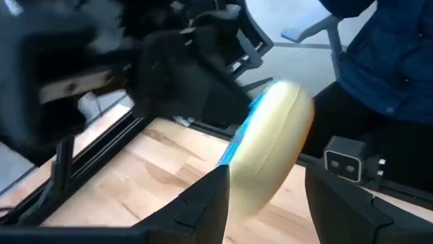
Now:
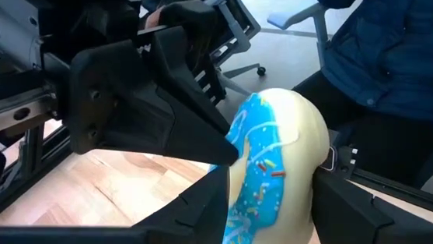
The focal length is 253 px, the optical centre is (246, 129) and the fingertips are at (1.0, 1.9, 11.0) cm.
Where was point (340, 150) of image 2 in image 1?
[366, 161]
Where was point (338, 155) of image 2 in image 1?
[365, 166]
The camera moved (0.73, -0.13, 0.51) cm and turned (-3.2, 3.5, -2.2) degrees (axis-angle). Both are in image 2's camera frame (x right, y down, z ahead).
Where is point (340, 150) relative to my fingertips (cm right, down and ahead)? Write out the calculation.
Match in image 1: (366, 161)
Lens distortion: small
Corrected for the turn = (366, 161) rotated by (3.2, -3.5, 2.2) degrees = (346, 150)
Disparity in x = 346 − 340 = 6 px, too small to triangulate
Depth ≈ 28.6 cm
Right of the camera = (x − centre x) × depth / focal length = (340 − 246) × 28.6 / 253 = 10.6 cm
Down from the camera = (y − centre y) × depth / focal length = (150 − 129) × 28.6 / 253 = 2.4 cm
From the fingertips = (right, down, depth) − fingertips = (10.6, 2.4, 28.6) − (1.0, 1.9, 11.0) = (9.6, 0.5, 17.6) cm
If I closed now, would that point be between the fingertips? no
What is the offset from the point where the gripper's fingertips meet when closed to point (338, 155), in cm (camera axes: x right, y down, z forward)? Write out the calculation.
Match in image 1: (365, 166)
Lens distortion: small
Corrected for the turn = (365, 166) rotated by (3.2, -3.5, 2.2) degrees = (345, 155)
Disparity in x = 345 − 338 = 7 px, too small to triangulate
Depth ≈ 29.0 cm
Right of the camera ≈ 10.7 cm
Down from the camera ≈ 3.0 cm
From the fingertips = (right, down, depth) − fingertips = (10.7, 3.0, 29.0) − (1.0, 1.9, 11.0) = (9.7, 1.1, 18.0) cm
If I closed now, would that point be between the fingertips? no
